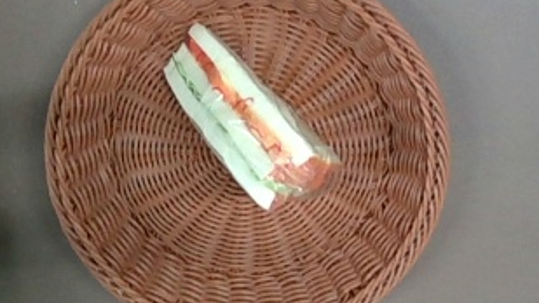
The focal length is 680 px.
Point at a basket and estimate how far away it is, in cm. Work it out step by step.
Pixel: (157, 218)
Edges: (105, 9), (388, 291)
Size in pixels = √((388 − 105)² + (291 − 9)²) = 400 px
Real size ≈ 29.3 cm
Distance from the camera = focal length × real size ÷ size in pixels = 680 × 29.3 ÷ 400 = 49.8 cm
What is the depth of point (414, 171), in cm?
50.9
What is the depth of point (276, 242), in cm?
54.8
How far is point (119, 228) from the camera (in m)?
0.530
